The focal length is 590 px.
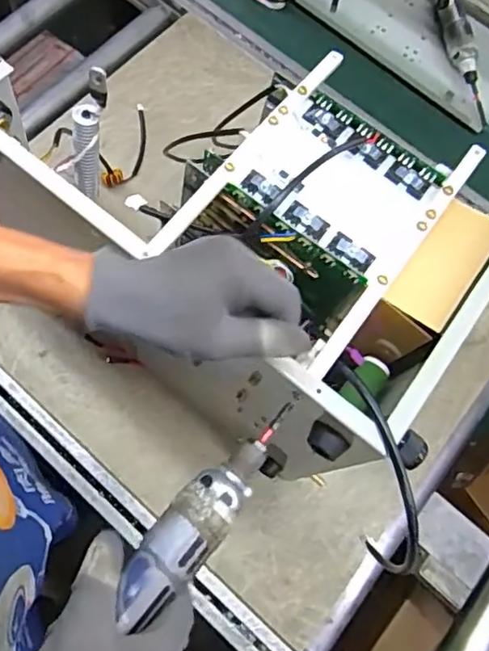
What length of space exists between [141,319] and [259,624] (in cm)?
47.2

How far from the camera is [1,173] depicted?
1.615 feet

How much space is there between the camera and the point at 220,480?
0.415 meters

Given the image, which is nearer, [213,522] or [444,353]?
[213,522]

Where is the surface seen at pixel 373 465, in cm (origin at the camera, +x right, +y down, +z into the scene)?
(15.6, 17.0, 75.8)

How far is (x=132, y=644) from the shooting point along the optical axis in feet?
1.196

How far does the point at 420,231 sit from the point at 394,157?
7.6 cm

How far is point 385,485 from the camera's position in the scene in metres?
0.749

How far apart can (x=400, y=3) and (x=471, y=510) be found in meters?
0.880

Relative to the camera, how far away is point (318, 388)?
440 mm

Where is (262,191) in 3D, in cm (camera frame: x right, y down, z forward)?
(1.5, -11.5, 49.9)

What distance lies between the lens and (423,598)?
3.679ft

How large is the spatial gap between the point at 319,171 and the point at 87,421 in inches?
16.57

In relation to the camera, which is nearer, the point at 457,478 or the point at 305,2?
the point at 305,2

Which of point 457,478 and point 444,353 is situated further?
point 457,478

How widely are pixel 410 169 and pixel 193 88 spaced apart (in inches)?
18.57

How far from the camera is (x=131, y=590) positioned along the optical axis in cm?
37.3

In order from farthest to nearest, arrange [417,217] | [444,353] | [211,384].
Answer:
[211,384], [417,217], [444,353]

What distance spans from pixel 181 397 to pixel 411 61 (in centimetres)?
63.8

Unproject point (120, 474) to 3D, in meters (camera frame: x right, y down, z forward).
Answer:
(-0.150, 0.177, 0.714)

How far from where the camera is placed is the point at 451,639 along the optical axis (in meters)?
0.747

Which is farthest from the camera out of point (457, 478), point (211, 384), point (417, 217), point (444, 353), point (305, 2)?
point (457, 478)

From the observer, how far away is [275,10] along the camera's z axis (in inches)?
36.89
